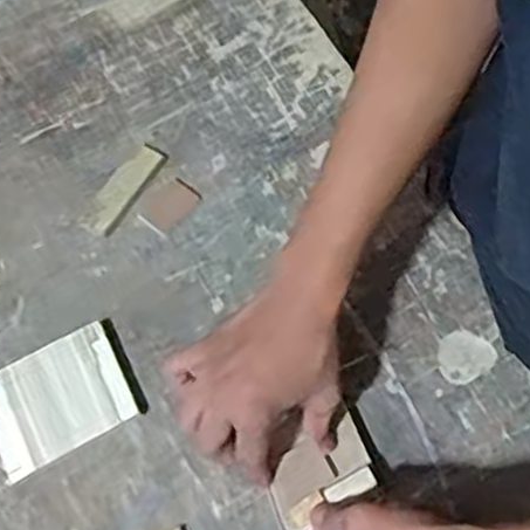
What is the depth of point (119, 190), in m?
0.697
